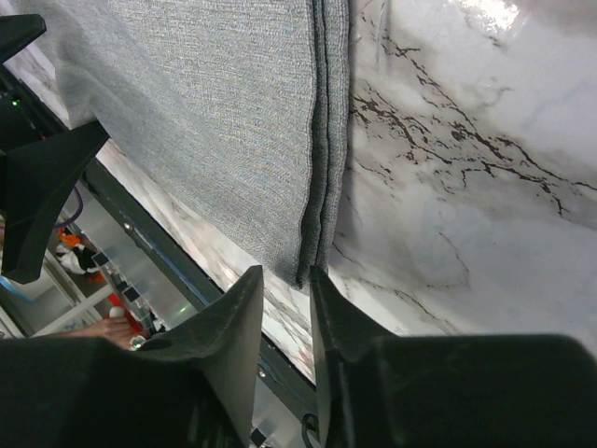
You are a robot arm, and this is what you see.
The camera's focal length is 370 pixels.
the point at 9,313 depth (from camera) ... 194.4 cm
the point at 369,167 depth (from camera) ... 12.2 cm
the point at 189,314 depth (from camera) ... 52.3 cm
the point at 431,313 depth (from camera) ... 14.4 cm
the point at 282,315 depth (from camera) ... 26.5 cm
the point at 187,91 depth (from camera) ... 14.5 cm
